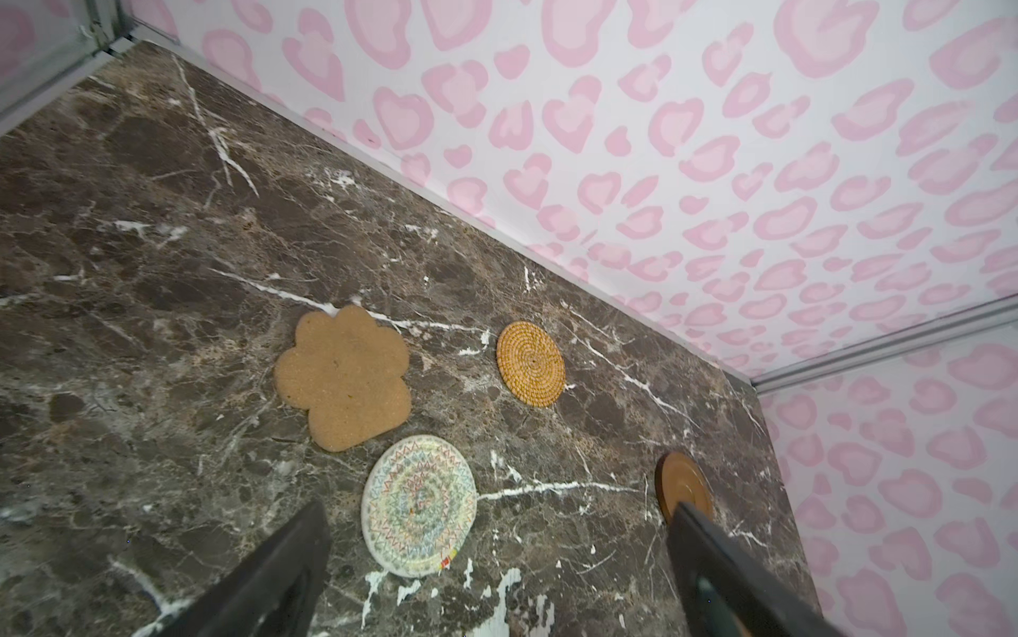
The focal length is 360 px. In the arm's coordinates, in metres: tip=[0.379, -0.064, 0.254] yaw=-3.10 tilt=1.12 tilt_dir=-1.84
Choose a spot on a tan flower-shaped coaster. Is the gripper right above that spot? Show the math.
Tan flower-shaped coaster: at (348, 361)
Where the gripper would land: (316, 549)
Error right in the picture ≈ -0.009 m (measured in the arm's xy plane; from this camera angle, the point appears right of the landing spot)
Error up in the picture ≈ 0.139 m
Picture right, in the arm's axes = (cos(yaw), sin(yaw)) = (cos(-3.10), sin(-3.10)) = (-0.999, -0.042)
Picture up, in the arm's axes = (-sin(yaw), cos(yaw)) = (0.042, -0.999)
Move = error right × picture right + error up × picture up = -0.009 × (-0.999, -0.042) + 0.139 × (0.042, -0.999) = (0.015, -0.138) m
Goal = tip + move = (0.379, -0.064) + (0.015, -0.138) = (0.394, -0.202) m
Length of the move = √(0.015² + (-0.138)²) = 0.139 m
Lined up (within 0.02 m)? 0.139 ≥ 0.02, so no
